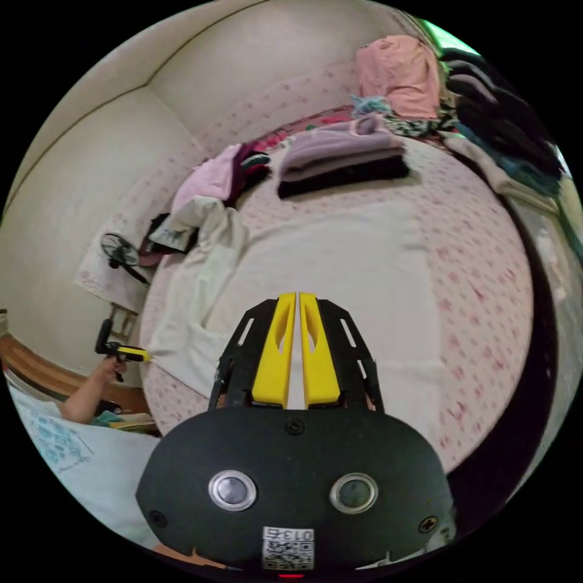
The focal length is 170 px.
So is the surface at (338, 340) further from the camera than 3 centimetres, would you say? Yes.
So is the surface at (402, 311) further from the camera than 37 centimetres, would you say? No.
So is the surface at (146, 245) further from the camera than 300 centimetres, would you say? No.
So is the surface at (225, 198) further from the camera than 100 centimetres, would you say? No.
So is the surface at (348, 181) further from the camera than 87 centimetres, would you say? No.
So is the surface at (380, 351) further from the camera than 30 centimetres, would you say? No.
